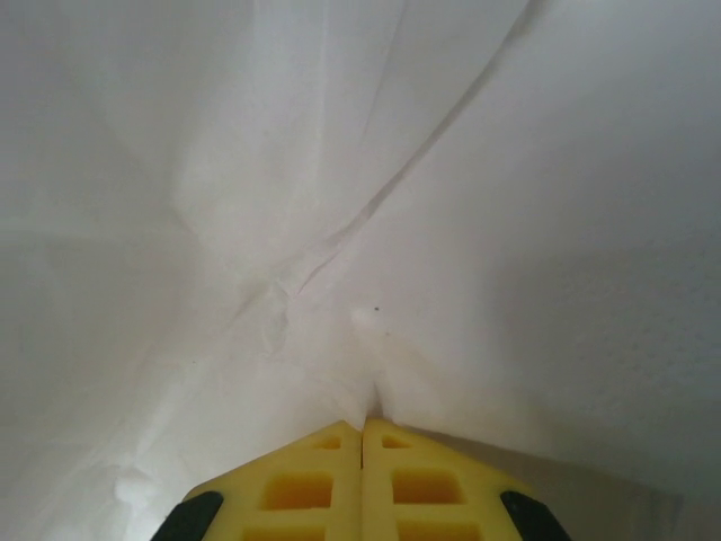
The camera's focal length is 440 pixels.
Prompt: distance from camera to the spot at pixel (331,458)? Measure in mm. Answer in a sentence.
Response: The camera is 73 millimetres from the spot at pixel (331,458).

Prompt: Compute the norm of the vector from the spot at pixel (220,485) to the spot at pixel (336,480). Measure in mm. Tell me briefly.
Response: Somewhere around 17 millimetres.

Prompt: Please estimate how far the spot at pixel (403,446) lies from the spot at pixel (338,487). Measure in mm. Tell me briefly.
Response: Close to 17 millimetres.

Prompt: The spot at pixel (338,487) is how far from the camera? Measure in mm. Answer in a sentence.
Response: The camera is 65 millimetres from the spot at pixel (338,487).

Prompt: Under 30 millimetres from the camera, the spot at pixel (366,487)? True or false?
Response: False

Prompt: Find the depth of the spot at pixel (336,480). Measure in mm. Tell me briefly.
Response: Somewhere near 67 millimetres.

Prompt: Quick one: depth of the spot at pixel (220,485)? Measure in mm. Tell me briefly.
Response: About 66 millimetres from the camera.

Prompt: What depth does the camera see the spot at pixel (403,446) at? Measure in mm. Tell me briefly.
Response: Close to 78 millimetres.

